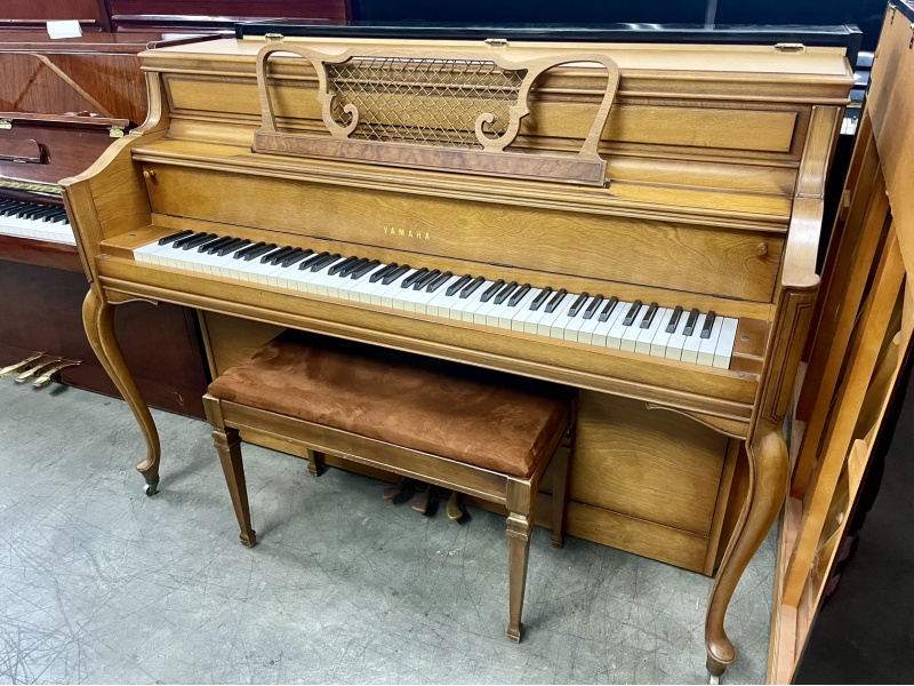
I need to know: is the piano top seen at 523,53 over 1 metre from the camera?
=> yes
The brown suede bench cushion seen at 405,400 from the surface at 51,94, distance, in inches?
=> roughly 53.0 inches
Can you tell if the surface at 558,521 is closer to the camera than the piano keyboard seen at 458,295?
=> no
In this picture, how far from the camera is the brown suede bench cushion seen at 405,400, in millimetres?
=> I'd say 1714 millimetres.
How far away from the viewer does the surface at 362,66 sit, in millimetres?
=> About 1713 millimetres.
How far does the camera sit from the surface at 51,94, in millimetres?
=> Roughly 2262 millimetres.
